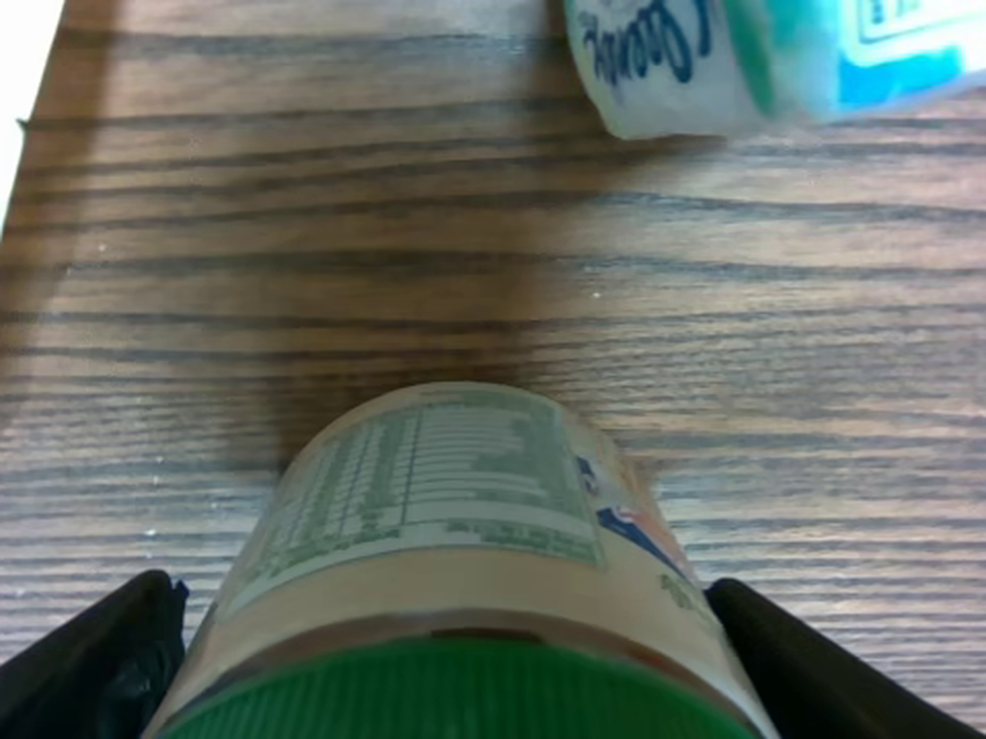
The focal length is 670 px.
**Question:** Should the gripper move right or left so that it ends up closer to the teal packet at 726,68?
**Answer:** right

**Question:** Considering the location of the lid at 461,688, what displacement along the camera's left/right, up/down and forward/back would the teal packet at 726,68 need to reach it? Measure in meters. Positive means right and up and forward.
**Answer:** -0.021, -0.050, 0.001

